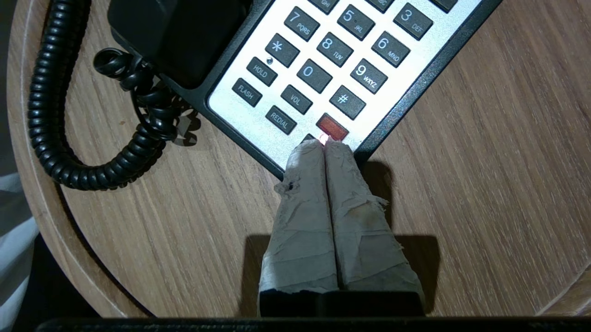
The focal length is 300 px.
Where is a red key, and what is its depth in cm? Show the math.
Pixel: (333, 127)
Edges: (320, 118), (344, 138)
Size in pixels = √((344 - 320)² + (138 - 118)²) = 31 px
True size ≈ 1.5 cm
Depth = focal length · true size / size in pixels = 300 · 1.5 / 31 = 14.5 cm
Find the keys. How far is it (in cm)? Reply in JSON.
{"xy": [334, 50], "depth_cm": 13.9}
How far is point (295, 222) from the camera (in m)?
0.09
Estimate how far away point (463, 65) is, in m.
0.17
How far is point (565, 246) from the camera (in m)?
0.17
